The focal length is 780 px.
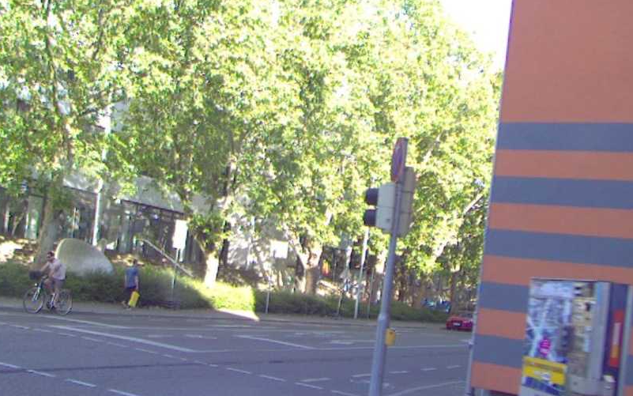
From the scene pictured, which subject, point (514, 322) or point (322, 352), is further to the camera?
point (322, 352)

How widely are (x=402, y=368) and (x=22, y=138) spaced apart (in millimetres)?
15226

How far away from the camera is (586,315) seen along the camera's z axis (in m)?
5.56

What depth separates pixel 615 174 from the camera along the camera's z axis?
8.21 meters

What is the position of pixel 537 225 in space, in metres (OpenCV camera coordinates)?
(2.34, 0.30, 8.48)

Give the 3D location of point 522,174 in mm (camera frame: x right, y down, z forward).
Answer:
(2214, -226, 8639)

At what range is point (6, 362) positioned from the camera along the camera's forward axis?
10710mm

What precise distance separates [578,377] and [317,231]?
36651 millimetres

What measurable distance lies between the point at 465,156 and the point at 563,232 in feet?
133

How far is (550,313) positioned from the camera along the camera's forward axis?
6.05 metres

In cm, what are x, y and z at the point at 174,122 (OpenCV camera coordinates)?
(-616, -310, 3381)

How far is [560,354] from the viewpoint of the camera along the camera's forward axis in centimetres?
580

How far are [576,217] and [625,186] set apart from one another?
55 cm

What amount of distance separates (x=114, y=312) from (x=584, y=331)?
2290 centimetres

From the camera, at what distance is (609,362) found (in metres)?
5.34

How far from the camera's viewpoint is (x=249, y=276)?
52.3 metres

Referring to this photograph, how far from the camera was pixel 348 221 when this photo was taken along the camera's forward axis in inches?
1940

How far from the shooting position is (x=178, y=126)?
33827mm

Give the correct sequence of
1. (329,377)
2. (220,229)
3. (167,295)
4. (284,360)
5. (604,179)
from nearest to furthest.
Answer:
(604,179), (329,377), (284,360), (167,295), (220,229)

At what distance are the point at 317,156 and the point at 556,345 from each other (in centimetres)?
4053

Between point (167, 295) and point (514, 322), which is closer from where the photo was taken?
point (514, 322)

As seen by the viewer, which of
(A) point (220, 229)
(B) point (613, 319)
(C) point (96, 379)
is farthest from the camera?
(A) point (220, 229)

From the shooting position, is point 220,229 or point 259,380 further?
point 220,229
